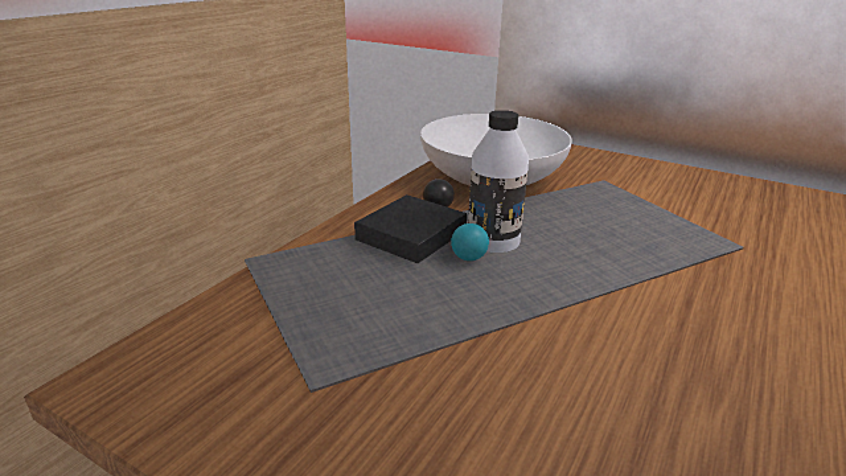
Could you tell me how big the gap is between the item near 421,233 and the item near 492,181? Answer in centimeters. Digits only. 0.6
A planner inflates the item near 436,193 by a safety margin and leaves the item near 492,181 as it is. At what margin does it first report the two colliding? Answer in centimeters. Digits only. 5.5
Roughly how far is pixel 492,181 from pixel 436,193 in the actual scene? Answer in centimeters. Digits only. 12.4
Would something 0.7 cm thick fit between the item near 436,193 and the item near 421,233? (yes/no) Yes.
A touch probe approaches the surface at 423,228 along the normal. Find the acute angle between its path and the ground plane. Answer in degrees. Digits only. 90
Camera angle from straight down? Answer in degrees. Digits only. 62
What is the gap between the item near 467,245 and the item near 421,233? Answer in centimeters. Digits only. 1.7
